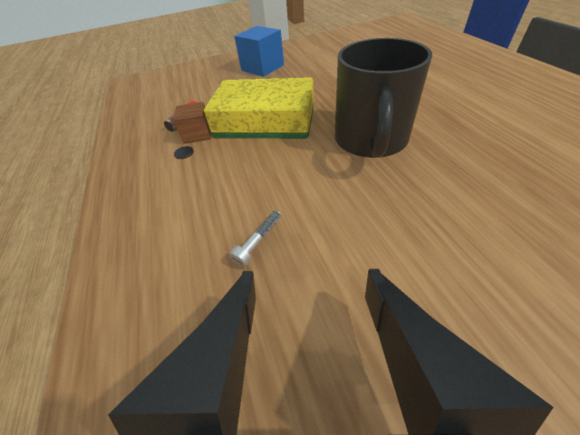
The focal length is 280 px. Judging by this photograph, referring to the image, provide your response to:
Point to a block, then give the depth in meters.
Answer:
(192, 122), 0.292 meters

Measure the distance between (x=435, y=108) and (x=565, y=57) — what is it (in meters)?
1.895

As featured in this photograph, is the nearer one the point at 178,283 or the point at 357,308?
the point at 357,308

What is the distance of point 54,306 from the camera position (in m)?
1.018

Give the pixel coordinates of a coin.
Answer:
(183,152)

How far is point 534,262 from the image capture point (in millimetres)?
182

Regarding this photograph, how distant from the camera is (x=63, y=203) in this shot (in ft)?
4.556

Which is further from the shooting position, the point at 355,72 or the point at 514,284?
the point at 355,72

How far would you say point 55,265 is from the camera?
1142mm

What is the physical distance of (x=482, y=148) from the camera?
0.261m

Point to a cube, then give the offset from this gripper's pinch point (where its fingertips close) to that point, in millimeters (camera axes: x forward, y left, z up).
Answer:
(260, 50), offset (227, 52, 266)

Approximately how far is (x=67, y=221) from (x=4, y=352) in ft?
1.894

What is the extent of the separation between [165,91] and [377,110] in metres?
0.319

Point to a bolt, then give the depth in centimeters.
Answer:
[244,251], 19.1 centimeters

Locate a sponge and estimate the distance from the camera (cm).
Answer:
[262, 109], 27.7 cm

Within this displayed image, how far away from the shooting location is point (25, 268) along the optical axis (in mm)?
1143

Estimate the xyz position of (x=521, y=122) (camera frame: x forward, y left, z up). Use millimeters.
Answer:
(281, -234, 96)

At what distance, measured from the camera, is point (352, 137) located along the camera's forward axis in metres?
0.260

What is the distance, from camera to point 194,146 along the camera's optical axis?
1.000 feet

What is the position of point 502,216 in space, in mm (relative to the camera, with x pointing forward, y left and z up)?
(209, -159, 1)

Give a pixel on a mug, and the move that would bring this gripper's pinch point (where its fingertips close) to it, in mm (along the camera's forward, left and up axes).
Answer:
[372, 84], offset (62, -53, 140)

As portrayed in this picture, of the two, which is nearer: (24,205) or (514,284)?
(514,284)

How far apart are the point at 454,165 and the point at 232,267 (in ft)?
0.693
